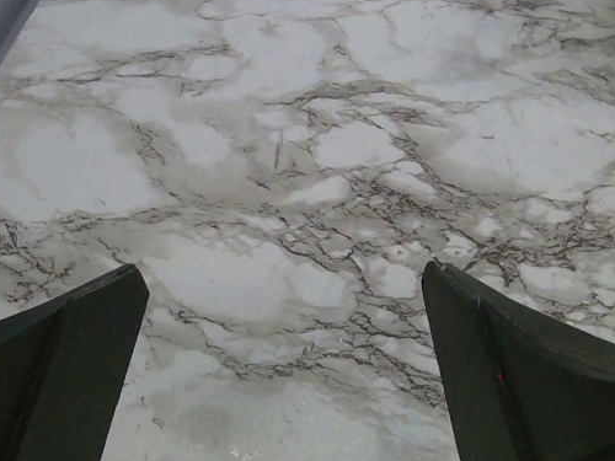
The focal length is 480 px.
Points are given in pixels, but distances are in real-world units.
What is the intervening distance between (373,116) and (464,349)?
24.3cm

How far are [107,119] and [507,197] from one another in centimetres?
26.9

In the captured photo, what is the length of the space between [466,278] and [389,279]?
14.9 centimetres

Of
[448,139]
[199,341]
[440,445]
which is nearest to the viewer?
[440,445]

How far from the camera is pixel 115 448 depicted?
8.96 inches

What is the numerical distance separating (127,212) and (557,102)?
0.307 m

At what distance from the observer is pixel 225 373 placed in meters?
0.246

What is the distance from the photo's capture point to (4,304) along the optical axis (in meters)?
0.260

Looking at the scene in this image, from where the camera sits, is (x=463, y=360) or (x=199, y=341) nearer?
(x=463, y=360)

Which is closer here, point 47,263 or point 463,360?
point 463,360

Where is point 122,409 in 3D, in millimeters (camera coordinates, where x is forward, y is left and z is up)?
(236, 90, -87)

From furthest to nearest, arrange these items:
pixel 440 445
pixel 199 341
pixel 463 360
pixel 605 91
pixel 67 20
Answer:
pixel 67 20 > pixel 605 91 > pixel 199 341 > pixel 440 445 > pixel 463 360

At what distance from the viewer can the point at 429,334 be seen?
258mm

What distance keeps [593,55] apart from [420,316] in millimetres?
269

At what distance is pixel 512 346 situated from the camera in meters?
0.089

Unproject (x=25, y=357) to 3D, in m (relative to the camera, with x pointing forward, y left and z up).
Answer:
(0.085, 0.050, -0.022)

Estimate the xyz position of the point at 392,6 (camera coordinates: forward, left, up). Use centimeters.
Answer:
(39.5, -7.1, 18.7)

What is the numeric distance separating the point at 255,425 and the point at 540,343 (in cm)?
18.0

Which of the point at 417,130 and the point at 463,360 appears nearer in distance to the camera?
the point at 463,360

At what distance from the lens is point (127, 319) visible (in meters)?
0.134

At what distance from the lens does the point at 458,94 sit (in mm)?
346

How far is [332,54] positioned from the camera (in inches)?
14.31

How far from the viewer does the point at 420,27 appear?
0.382 m
